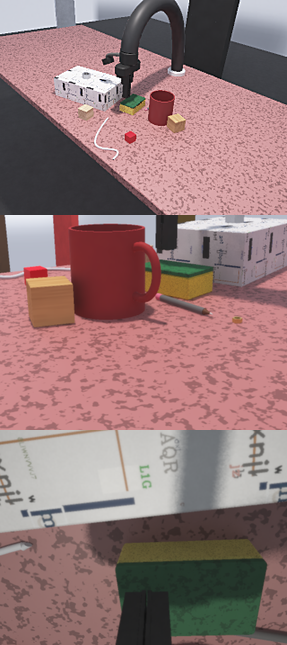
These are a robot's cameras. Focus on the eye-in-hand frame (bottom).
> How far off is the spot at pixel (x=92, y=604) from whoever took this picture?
The spot at pixel (x=92, y=604) sits about 20.5 cm away.
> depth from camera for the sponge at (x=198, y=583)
14.6 cm.
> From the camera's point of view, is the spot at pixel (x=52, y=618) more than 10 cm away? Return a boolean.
true
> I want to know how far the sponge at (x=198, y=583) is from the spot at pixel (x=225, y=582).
Best guess: 1.7 cm.
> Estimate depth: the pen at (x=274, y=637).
19.6 cm.
